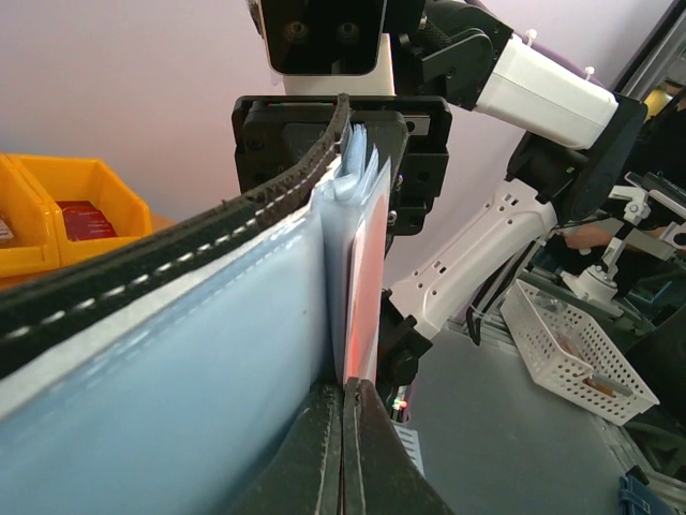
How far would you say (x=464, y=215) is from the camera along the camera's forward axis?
0.757 m

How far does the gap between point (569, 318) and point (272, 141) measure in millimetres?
978

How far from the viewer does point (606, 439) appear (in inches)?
27.72

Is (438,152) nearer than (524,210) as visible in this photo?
Yes

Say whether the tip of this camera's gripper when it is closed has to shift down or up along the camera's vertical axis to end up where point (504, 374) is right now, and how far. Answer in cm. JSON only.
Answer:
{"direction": "down", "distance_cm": 18.1}

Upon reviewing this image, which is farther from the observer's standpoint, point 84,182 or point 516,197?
point 84,182

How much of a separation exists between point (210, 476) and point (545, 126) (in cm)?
37.9

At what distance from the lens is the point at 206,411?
62 mm

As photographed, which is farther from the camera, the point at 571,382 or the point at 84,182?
the point at 571,382

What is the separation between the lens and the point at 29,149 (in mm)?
710

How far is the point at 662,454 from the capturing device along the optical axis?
2.465 ft

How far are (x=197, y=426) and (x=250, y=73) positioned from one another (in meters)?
0.675

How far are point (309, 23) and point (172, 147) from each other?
24.60 inches

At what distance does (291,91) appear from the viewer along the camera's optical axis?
0.603 feet

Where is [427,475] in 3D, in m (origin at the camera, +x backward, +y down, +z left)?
(-0.487, 0.259, -0.102)

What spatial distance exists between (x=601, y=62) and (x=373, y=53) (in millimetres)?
656

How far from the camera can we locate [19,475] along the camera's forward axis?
41 mm

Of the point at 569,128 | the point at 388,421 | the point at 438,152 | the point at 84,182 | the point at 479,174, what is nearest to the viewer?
the point at 388,421

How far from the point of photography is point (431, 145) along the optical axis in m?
0.201

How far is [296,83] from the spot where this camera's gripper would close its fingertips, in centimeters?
13.6

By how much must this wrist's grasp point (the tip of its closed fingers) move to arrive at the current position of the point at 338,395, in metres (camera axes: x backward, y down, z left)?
(0.009, -0.005, 0.001)

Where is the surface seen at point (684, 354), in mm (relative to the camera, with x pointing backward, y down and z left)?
(-1683, 406, -1397)

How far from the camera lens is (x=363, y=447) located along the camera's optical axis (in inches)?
2.55

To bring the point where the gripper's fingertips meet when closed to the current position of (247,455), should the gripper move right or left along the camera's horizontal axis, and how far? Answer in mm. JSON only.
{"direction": "left", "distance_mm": 17}

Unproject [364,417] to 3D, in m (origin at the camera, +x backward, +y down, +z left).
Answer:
(-0.074, 0.029, -0.004)

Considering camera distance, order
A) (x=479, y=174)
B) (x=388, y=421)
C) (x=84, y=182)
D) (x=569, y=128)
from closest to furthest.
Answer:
(x=388, y=421)
(x=569, y=128)
(x=84, y=182)
(x=479, y=174)

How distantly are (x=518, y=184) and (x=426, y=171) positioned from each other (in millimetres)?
284
